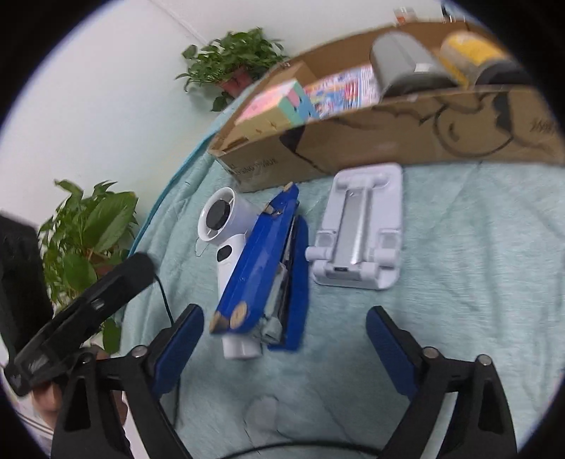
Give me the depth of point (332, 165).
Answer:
18.5cm
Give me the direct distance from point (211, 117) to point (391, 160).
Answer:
98.3cm
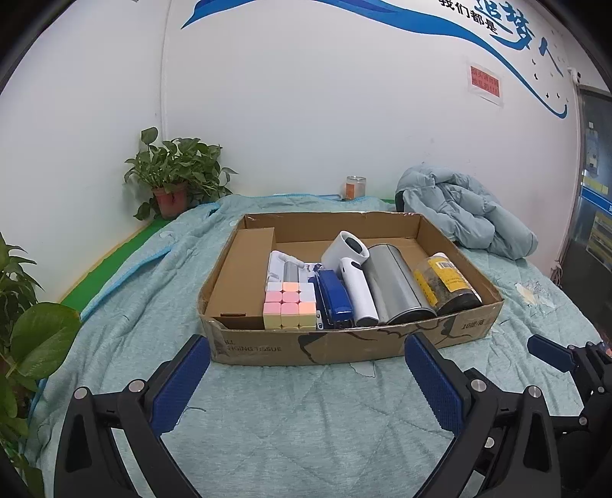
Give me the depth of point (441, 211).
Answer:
60.5cm
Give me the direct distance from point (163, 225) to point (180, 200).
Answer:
12.6cm
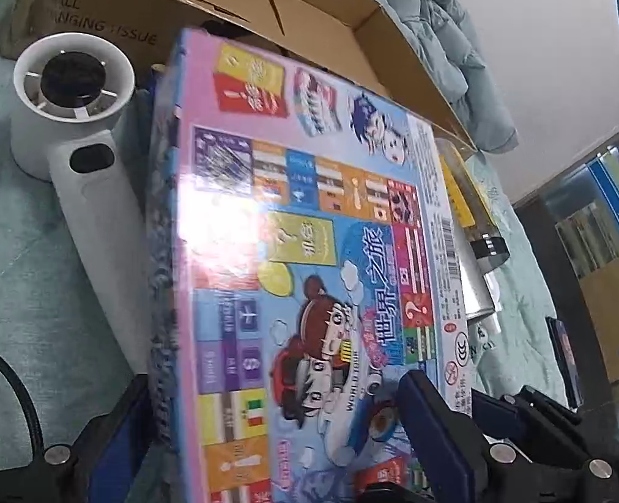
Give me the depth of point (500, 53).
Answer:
129.3cm
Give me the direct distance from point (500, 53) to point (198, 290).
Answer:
170.6cm
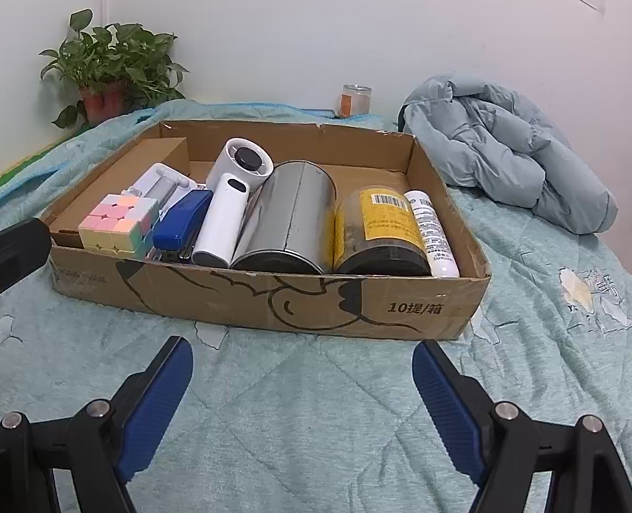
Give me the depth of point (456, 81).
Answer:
51.9cm
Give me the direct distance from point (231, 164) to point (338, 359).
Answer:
22.5cm
